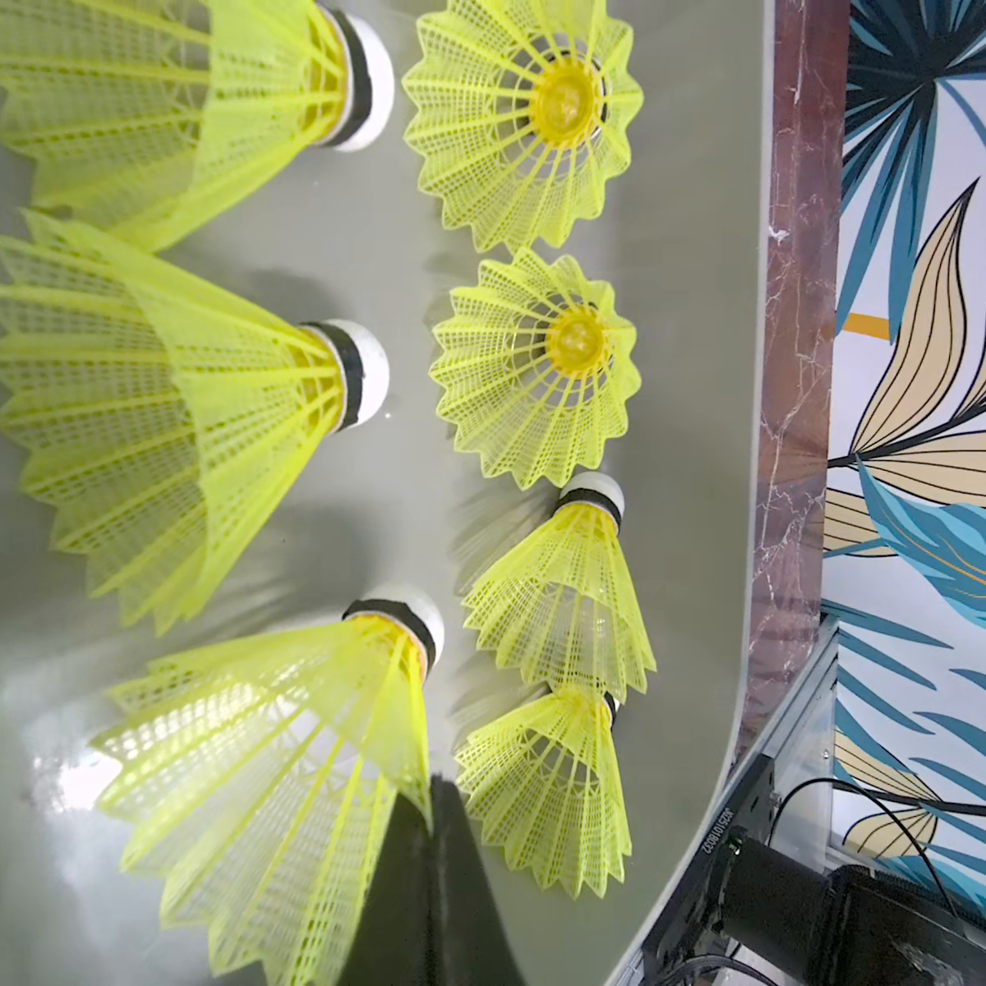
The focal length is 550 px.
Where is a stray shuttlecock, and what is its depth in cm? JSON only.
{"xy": [533, 371], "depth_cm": 20.4}
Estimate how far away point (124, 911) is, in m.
0.132
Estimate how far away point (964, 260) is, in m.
0.450
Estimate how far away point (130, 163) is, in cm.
11.5
